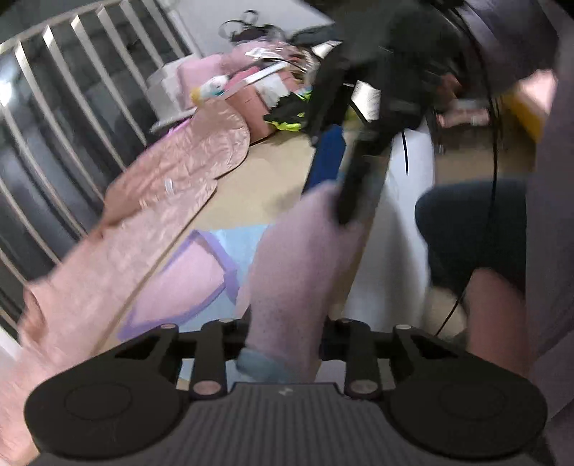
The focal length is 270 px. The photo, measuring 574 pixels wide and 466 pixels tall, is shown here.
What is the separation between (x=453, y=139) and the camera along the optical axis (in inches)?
54.41

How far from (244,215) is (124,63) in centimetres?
99.8

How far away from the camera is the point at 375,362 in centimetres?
7.0

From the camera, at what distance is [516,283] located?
231mm

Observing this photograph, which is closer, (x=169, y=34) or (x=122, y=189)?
(x=122, y=189)

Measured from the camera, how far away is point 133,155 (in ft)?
2.722

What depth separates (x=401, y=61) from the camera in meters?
0.106

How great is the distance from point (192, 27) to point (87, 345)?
138.4 cm

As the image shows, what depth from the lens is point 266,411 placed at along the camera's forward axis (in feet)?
0.160

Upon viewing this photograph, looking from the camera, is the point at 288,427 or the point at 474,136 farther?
the point at 474,136

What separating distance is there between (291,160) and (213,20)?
1.102m

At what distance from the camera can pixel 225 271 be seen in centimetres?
25.9

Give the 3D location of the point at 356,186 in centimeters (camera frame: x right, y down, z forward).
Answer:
(3.5, -2.9, 13.0)

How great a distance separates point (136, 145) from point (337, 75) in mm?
938

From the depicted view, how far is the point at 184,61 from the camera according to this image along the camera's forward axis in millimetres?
740

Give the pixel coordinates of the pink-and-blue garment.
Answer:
(294, 272)

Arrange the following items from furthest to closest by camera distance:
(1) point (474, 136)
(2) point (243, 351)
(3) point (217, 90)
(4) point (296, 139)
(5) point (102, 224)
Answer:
(1) point (474, 136) > (5) point (102, 224) > (3) point (217, 90) > (4) point (296, 139) > (2) point (243, 351)

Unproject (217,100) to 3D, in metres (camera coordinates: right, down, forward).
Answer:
(-0.157, -0.328, 0.532)
